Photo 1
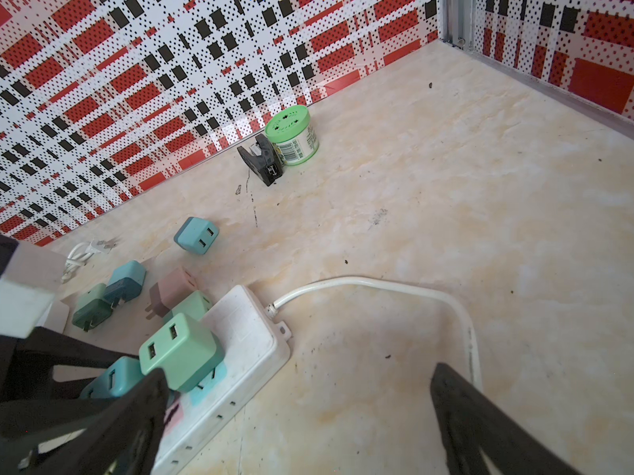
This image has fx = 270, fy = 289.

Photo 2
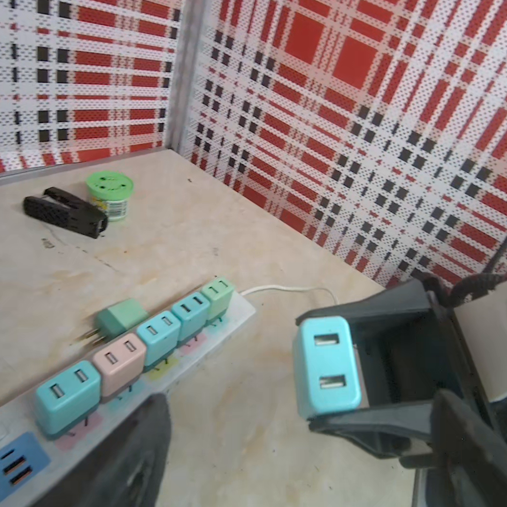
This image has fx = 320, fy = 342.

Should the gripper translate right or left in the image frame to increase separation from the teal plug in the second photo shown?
Right.
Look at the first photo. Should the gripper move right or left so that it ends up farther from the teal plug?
Right.
